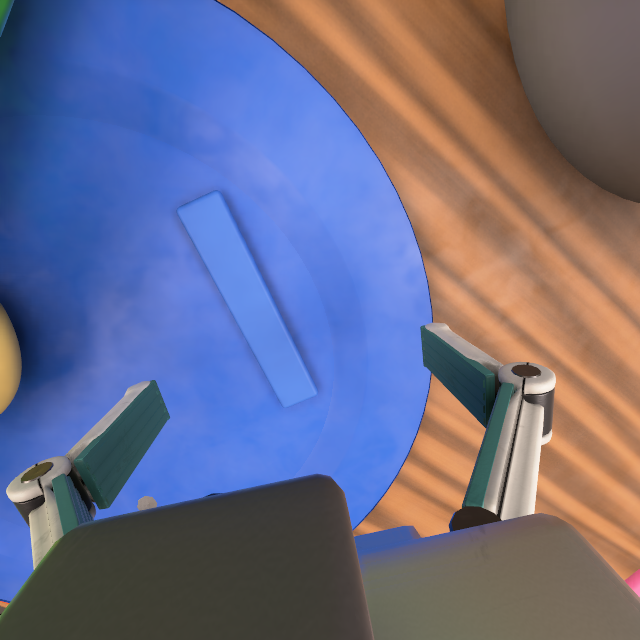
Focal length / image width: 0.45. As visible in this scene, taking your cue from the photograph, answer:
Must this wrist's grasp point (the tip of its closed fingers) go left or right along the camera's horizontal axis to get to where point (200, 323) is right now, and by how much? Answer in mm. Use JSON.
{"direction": "left", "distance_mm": 81}

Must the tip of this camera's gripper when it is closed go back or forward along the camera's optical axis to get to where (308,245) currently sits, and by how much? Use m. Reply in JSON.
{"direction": "forward", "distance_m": 0.060}

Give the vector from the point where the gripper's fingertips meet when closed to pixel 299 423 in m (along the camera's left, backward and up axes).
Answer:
(0.004, -0.112, -0.066)

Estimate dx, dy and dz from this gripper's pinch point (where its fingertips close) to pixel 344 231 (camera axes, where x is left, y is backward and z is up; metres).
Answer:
(-0.032, -0.053, 0.092)

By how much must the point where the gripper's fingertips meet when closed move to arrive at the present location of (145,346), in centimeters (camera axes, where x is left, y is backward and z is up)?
(12.7, -7.9, 0.7)

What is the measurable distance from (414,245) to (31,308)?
292mm

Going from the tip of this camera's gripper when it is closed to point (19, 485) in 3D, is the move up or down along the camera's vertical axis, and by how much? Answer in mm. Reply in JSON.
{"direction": "down", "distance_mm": 26}

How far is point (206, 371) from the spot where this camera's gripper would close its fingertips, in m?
0.12

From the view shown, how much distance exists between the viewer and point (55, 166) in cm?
20.6

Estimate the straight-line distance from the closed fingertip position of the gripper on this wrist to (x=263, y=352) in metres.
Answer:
0.09

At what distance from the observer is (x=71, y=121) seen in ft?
0.65

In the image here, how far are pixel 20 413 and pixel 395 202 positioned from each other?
34.7cm

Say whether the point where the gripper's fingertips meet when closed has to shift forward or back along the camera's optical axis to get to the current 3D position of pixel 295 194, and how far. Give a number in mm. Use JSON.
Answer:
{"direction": "forward", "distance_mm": 45}

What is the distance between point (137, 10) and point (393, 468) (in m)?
0.38

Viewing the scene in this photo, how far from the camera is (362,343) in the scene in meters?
0.25

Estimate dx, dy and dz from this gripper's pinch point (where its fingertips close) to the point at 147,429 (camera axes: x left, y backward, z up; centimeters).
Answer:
(6.8, 2.2, -2.4)

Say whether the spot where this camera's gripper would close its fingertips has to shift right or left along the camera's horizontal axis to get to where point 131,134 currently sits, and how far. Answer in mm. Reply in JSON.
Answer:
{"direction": "left", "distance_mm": 110}

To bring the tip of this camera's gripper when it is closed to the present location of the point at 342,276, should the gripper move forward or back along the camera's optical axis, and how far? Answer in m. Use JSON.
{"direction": "forward", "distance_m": 0.066}

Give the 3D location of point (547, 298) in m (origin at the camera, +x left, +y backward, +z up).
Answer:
(-0.198, -0.268, 0.019)

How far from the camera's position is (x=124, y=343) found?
247 mm
